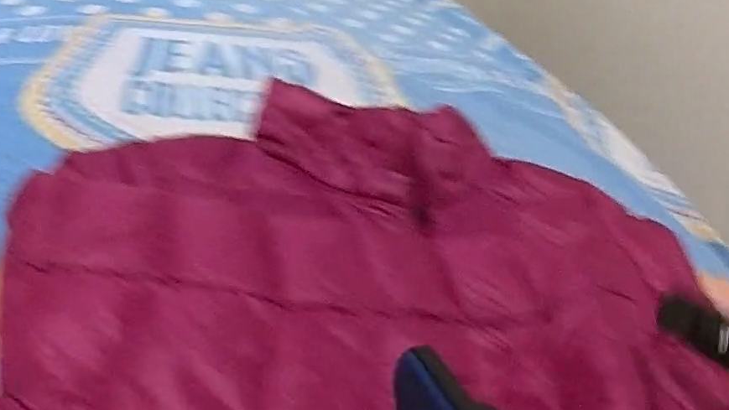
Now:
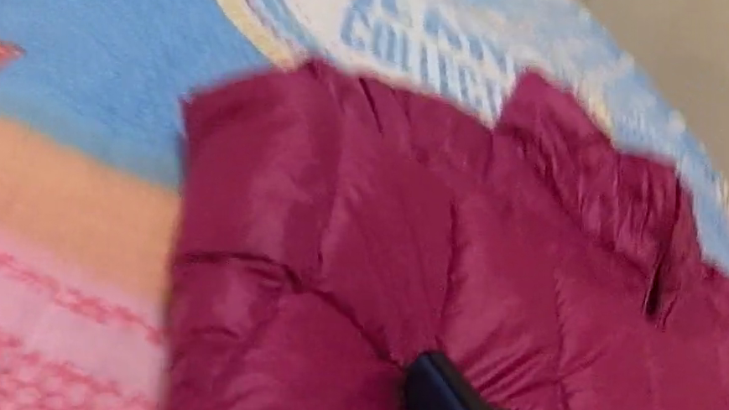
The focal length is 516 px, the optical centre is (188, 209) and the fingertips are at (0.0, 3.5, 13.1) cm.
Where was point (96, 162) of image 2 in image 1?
out of view
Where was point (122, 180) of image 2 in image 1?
out of view
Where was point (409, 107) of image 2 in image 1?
[156, 155]
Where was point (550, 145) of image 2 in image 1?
[284, 134]
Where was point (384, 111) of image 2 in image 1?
[134, 166]
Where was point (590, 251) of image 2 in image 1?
[356, 205]
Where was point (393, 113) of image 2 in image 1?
[142, 165]
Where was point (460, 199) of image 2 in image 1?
[207, 208]
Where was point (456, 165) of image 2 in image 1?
[199, 183]
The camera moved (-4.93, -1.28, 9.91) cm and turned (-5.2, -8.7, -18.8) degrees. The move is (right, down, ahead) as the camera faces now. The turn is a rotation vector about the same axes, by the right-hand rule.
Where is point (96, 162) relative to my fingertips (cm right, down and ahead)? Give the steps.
Same point in image 1: out of view, so can't triangulate
Depth by eye ≈ 16.9 cm
Right of the camera = (x - centre x) × depth / focal length = (96 - 188) × 16.9 / 516 = -3.0 cm
Down from the camera = (y - centre y) × depth / focal length = (162 - 209) × 16.9 / 516 = -1.5 cm
Offset = (right, down, depth) - fingertips = (-3.0, -1.5, 16.9) - (0.0, 3.5, 13.1) = (-3.0, -5.0, 3.8) cm
Would the fingertips close on that exact spot? no
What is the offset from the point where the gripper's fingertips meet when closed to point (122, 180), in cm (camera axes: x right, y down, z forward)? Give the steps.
Same point in image 1: out of view, so can't triangulate
Depth by eye ≈ 16.7 cm
Right of the camera = (x - centre x) × depth / focal length = (122 - 188) × 16.7 / 516 = -2.1 cm
Down from the camera = (y - centre y) × depth / focal length = (180 - 209) × 16.7 / 516 = -0.9 cm
Offset = (right, down, depth) - fingertips = (-2.1, -0.9, 16.7) - (0.0, 3.5, 13.1) = (-2.1, -4.4, 3.6) cm
Would the fingertips close on that exact spot? no
